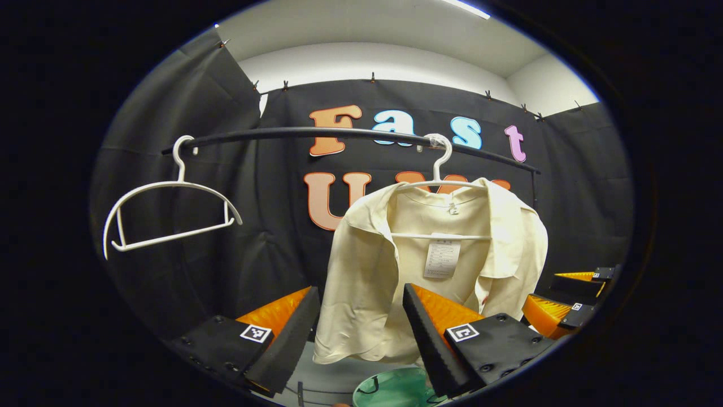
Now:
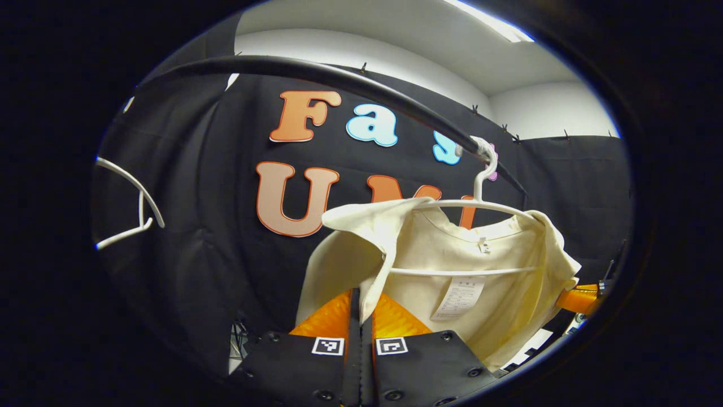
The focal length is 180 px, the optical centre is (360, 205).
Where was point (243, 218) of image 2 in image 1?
[298, 221]
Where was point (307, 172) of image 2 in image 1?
[345, 177]
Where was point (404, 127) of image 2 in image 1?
[421, 126]
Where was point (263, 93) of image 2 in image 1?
[294, 116]
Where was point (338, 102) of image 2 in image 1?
[359, 114]
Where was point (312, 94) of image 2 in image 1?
[335, 110]
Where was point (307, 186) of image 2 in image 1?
[346, 188]
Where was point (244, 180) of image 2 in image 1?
[295, 190]
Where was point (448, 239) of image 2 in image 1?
[425, 209]
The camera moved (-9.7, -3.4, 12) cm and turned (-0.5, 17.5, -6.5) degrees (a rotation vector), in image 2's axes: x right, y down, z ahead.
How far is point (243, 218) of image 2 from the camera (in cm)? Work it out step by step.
Same point in image 1: (298, 221)
Lens distortion: too large to triangulate
Depth by eye ≈ 62.3 cm
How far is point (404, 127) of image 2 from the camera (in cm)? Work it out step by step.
Same point in image 1: (421, 126)
Lens distortion: too large to triangulate
Depth by eye ≈ 78.5 cm
